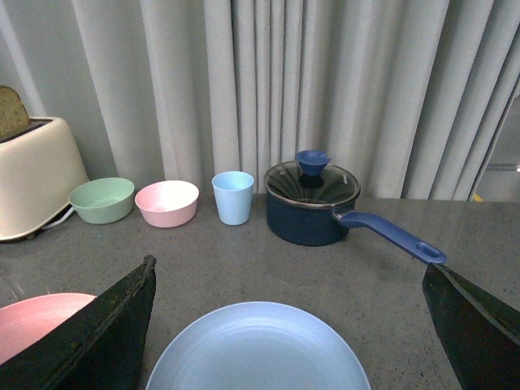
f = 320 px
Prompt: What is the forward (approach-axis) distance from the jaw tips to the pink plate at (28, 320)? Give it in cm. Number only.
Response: 18.5

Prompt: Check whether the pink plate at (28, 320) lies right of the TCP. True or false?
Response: False

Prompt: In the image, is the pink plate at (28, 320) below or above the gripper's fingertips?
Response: Below

